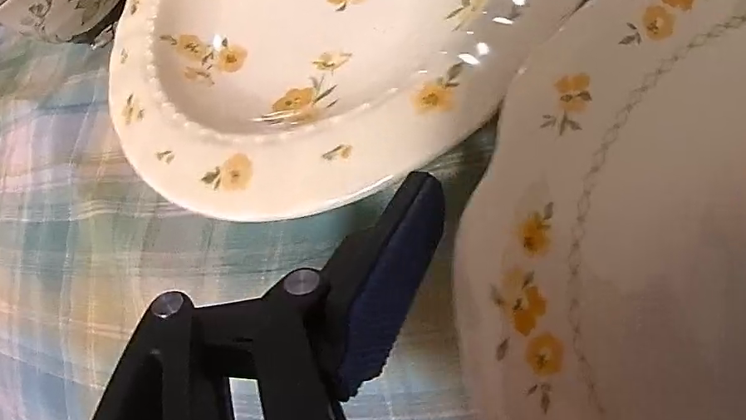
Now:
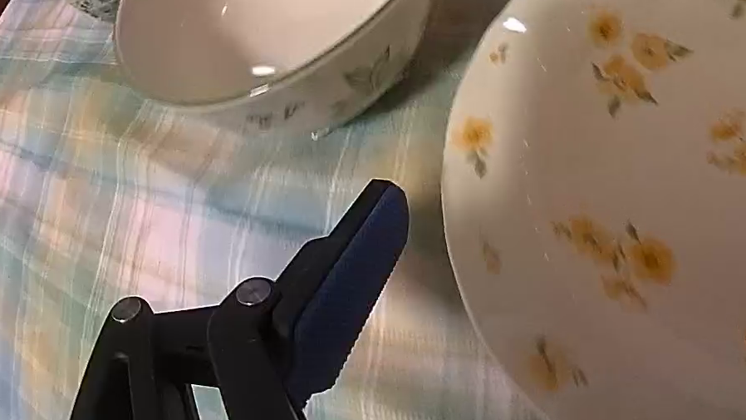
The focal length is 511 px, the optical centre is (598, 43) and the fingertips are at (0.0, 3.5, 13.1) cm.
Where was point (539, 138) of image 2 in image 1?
out of view
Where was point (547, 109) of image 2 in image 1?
out of view
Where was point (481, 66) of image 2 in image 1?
out of view
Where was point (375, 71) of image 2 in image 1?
out of view
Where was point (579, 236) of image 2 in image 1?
[182, 44]
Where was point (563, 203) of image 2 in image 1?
[179, 28]
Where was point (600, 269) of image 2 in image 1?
[188, 63]
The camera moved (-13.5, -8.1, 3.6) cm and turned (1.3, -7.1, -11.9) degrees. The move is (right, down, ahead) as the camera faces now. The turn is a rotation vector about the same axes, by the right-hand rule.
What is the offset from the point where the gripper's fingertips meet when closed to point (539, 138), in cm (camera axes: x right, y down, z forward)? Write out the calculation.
Same point in image 1: out of view, so can't triangulate
Estimated depth: about 14.3 cm
Right of the camera = (x - centre x) * depth / focal length = (539 - 598) * 14.3 / 511 = -1.7 cm
Down from the camera = (y - centre y) * depth / focal length = (138 - 43) * 14.3 / 511 = 2.7 cm
Offset = (right, down, depth) - fingertips = (-1.7, 2.7, 14.3) - (0.0, 3.5, 13.1) = (-1.7, -0.8, 1.2) cm
Would the fingertips close on that exact spot? maybe
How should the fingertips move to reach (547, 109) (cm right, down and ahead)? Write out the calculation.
Same point in image 1: out of view, so can't triangulate
Estimated depth: about 15.1 cm
Right of the camera = (x - centre x) * depth / focal length = (547 - 598) * 15.1 / 511 = -1.5 cm
Down from the camera = (y - centre y) * depth / focal length = (109 - 43) * 15.1 / 511 = 2.0 cm
Offset = (right, down, depth) - fingertips = (-1.5, 2.0, 15.1) - (0.0, 3.5, 13.1) = (-1.5, -1.5, 2.0) cm
Would the fingertips close on that exact spot? no
